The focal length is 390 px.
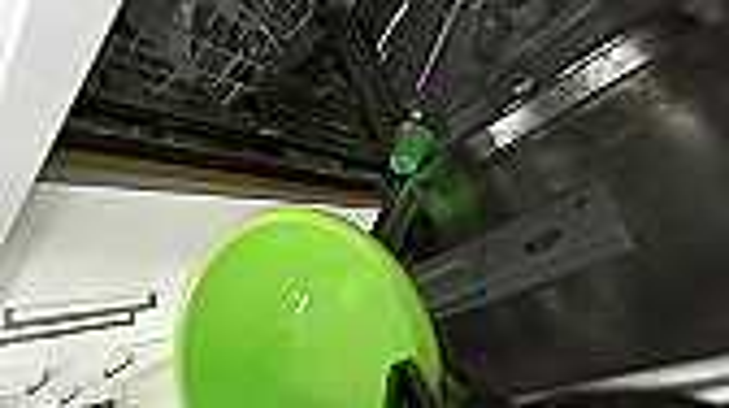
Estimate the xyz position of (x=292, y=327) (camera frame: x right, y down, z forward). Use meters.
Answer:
(-0.035, 0.062, 0.197)

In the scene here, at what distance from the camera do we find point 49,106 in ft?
0.80

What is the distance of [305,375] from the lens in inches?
7.44

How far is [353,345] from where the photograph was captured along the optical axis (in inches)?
7.37

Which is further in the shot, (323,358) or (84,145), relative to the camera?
(84,145)

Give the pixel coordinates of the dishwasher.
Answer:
[327, 88]

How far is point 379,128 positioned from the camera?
828mm

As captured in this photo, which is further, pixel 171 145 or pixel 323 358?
pixel 171 145

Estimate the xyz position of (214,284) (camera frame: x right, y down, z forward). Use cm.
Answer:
(-6.8, 3.7, 17.8)

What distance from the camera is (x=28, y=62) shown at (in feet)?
0.69

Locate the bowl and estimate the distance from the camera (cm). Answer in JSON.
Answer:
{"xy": [310, 314], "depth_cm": 19.7}

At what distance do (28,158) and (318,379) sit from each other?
0.859ft

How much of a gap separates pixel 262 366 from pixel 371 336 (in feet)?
0.18

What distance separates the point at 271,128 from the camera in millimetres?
556

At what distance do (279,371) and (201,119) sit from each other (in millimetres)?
376

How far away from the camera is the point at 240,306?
18.6cm

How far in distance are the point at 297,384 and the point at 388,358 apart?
4.8 centimetres

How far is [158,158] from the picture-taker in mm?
451

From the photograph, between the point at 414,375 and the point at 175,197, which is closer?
the point at 414,375
